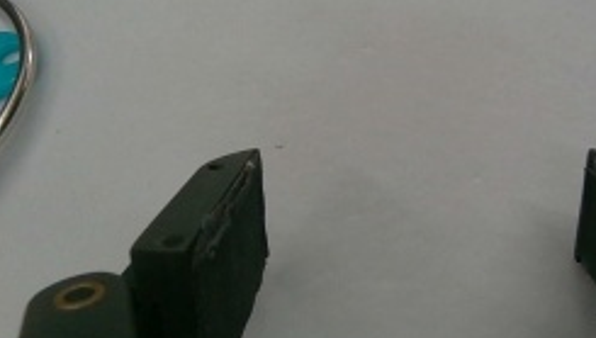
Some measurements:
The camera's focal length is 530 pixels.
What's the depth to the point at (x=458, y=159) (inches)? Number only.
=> 4.7
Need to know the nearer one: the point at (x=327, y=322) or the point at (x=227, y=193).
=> point at (x=227, y=193)
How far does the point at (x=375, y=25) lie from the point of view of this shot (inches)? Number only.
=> 5.5
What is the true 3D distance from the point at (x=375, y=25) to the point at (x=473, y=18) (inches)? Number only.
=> 1.0
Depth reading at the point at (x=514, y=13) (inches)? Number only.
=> 5.4
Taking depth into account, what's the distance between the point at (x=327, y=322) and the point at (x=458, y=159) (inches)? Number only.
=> 1.9
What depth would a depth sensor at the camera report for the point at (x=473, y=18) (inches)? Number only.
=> 5.4
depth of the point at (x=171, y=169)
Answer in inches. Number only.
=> 5.1
